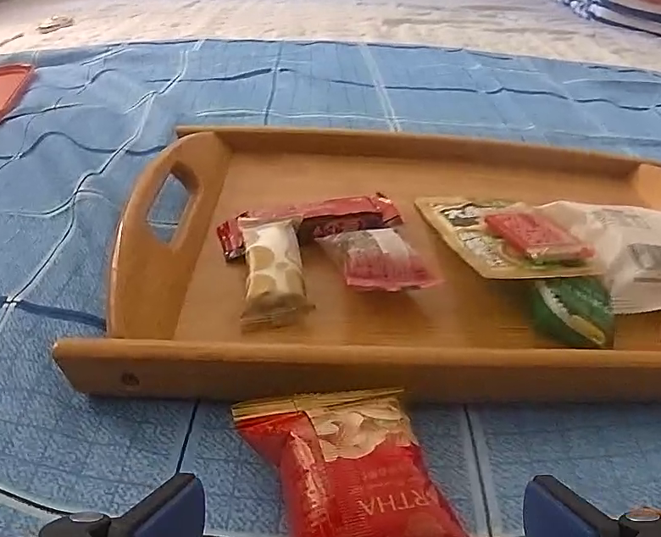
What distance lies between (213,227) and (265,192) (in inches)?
2.09

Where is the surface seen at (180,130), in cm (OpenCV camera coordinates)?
(-10.8, -10.0, 44.1)

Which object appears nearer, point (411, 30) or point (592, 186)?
point (592, 186)

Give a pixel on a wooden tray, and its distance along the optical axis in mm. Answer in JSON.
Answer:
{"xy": [457, 368], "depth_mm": 237}

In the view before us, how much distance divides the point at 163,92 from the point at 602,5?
42.18 inches

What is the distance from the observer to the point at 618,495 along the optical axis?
20.6 cm

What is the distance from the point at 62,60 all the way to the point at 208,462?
68.8 centimetres

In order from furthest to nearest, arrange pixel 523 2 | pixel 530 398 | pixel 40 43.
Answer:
pixel 523 2, pixel 40 43, pixel 530 398

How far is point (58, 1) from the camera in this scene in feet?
4.349

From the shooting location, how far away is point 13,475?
20.2cm

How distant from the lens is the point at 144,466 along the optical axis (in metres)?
0.213

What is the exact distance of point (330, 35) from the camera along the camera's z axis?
2.896 feet

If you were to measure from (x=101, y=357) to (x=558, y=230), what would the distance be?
23.1 cm

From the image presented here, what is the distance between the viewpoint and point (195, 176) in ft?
1.238

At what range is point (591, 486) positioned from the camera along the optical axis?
211 millimetres

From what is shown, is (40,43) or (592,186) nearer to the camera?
(592,186)

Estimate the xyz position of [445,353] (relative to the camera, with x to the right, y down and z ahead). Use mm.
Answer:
(44, 32, 238)

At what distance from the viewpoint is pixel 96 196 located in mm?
379

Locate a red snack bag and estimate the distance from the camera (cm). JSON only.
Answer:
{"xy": [367, 508], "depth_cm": 17.0}
